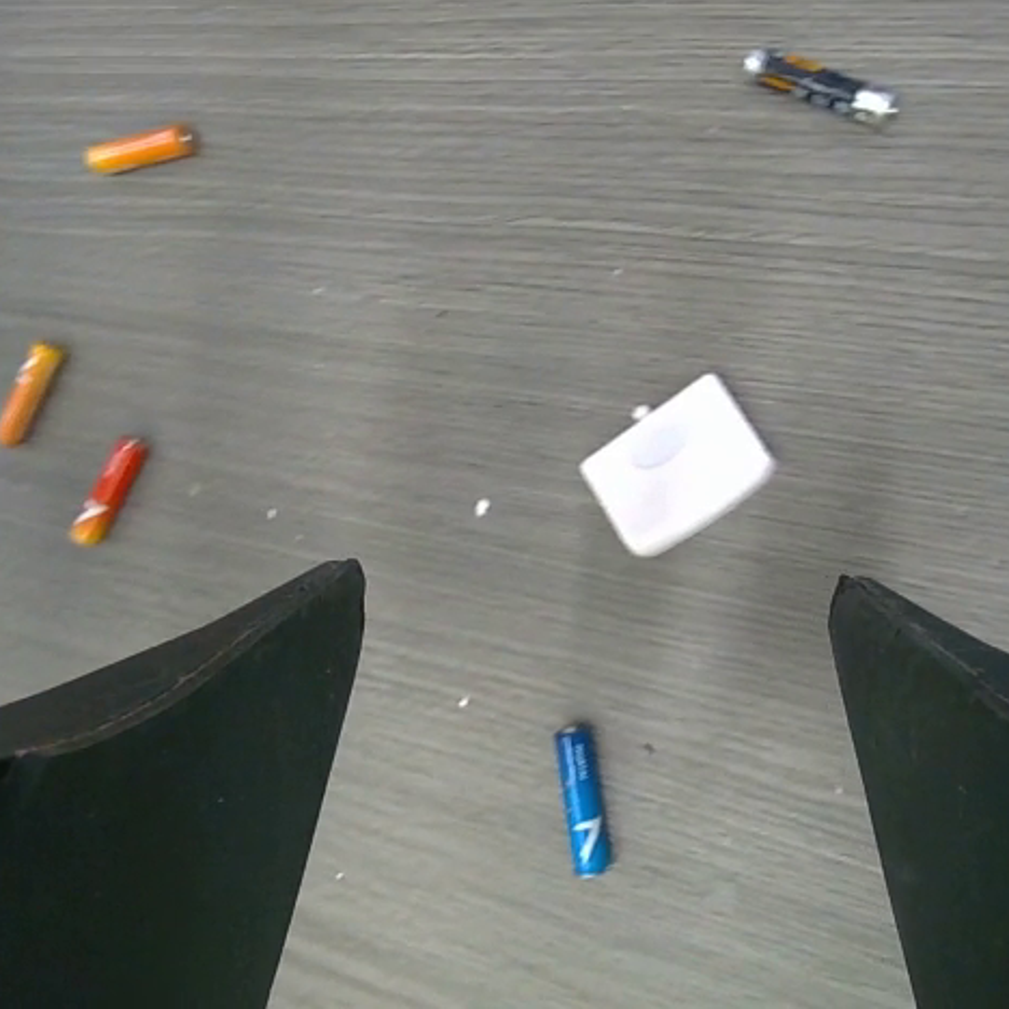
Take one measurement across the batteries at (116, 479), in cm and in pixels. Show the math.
Actual size ≈ 4.5 cm
Endpoints: (82, 544), (139, 437)
Size in the image = √((139 − 82)² + (544 − 437)²) = 121 px
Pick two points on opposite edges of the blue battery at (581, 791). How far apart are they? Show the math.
Actual size ≈ 4.3 cm
Endpoints: (572, 726), (594, 875)
Size in the image = √((594 − 572)² + (875 − 726)²) = 151 px
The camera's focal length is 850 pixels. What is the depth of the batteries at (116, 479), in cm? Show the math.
Depth = focal length × actual size ÷ size in the image = 850 × 4.5 ÷ 121 = 31.6 cm
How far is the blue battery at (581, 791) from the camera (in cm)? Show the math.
Depth = focal length × actual size ÷ size in the image = 850 × 4.3 ÷ 151 = 24.2 cm
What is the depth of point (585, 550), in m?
0.256
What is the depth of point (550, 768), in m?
0.259
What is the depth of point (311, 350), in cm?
28.6
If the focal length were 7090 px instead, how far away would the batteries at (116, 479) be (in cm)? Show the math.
Depth = focal length × actual size ÷ size in the image = 7090 × 4.5 ÷ 121 = 263.7 cm
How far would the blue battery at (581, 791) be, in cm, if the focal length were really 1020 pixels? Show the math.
Depth = focal length × actual size ÷ size in the image = 1020 × 4.3 ÷ 151 = 29.0 cm
